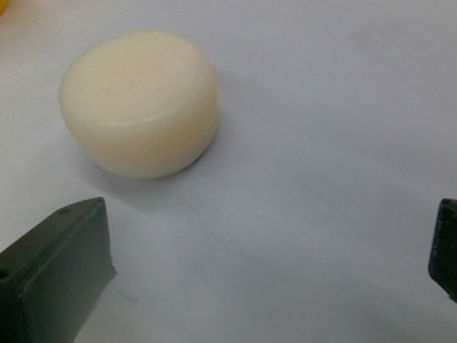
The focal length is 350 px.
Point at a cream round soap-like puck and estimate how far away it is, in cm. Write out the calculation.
Position in the image: (138, 86)
Endpoints: (61, 104), (218, 104)
Size in pixels = 218 - 61 = 157 px
Actual size ≈ 6.3 cm
Distance from the camera = focal length · actual size / size in pixels = 350 · 6.3 / 157 = 14.0 cm
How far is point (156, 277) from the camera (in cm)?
13.7
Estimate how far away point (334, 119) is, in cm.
16.9
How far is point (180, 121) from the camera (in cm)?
13.4
